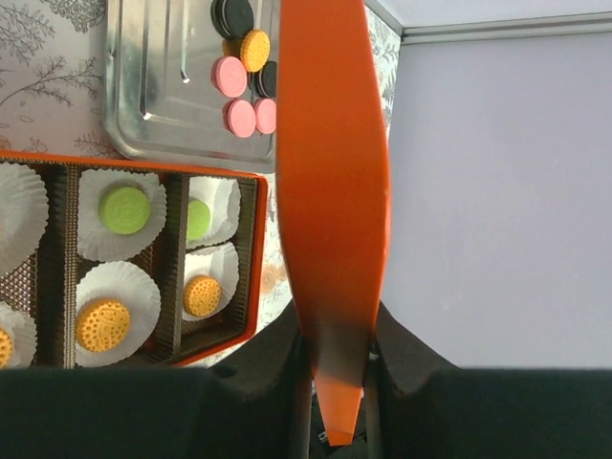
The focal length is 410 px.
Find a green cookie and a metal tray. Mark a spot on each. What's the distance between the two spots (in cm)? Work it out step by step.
Green cookie: pixel (124, 209), depth: about 37.8 cm
Metal tray: pixel (164, 102), depth: about 41.4 cm
Gap across the image: about 11.3 cm
Depth gap = 41.4 - 37.8 = 3.6 cm
Distance = sqrt(gap across the image^2 + depth gap^2) = sqrt(11.3^2 + 3.6^2) = 11.9 cm
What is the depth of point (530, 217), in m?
0.834
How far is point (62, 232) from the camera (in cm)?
31.1
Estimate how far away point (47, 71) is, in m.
0.319
